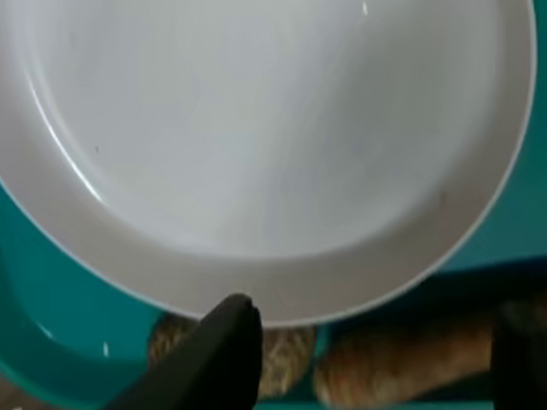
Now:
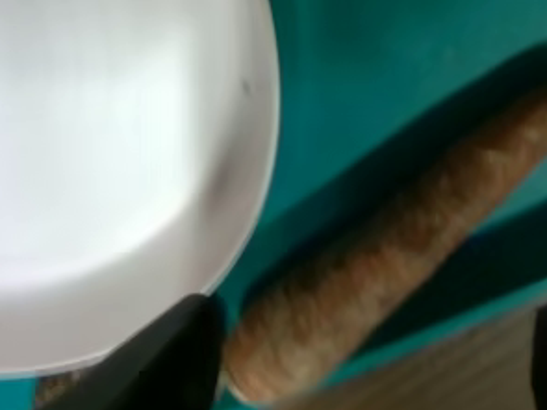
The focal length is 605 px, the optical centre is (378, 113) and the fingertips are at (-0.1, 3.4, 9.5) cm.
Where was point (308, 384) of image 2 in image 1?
[381, 405]
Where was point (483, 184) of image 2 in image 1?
out of view
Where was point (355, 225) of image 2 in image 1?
[455, 310]
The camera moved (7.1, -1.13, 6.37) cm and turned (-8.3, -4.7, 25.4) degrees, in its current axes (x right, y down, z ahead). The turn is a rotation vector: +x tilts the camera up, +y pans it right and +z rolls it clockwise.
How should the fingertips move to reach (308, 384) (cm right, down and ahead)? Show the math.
Match in image 1: (381, 405)
Lens distortion: small
Corrected for the turn = (381, 405) rotated by (8.3, 4.7, -25.4) degrees = (529, 270)
Disparity in x = 529 − 308 = 221 px
Pixels from centre = 529 − 378 = 151 px
Depth = (focal length × move right − pixels from centre × move ahead) / disparity = (605 × 7.1 − 151 × 6.37) / 221 = (4295.5 − 961.87) / 221 = 3333.63 / 221 = 15.1 cm
Right of the camera = (x − centre x) × depth / focal length = (308 − 378) × 15.1 / 605 = -1.7 cm
Down from the camera = (y − centre y) × depth / focal length = (384 − 113) × 15.1 / 605 = 6.8 cm
Offset = (right, down, depth) − fingertips = (-1.7, 6.8, 15.1) − (-0.1, 3.4, 9.5) = (-1.6, 3.4, 5.6) cm
Between the fingers? no
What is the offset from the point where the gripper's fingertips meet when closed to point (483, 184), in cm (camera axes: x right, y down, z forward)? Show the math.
Match in image 1: out of view, so can't triangulate
Depth by eye ≈ 13.4 cm
Right of the camera = (x − centre x) × depth / focal length = (483 − 378) × 13.4 / 605 = 2.3 cm
Down from the camera = (y − centre y) × depth / focal length = (184 − 113) × 13.4 / 605 = 1.6 cm
Offset = (right, down, depth) − fingertips = (2.3, 1.6, 13.4) − (-0.1, 3.4, 9.5) = (2.4, -1.8, 3.9) cm
Between the fingers? no
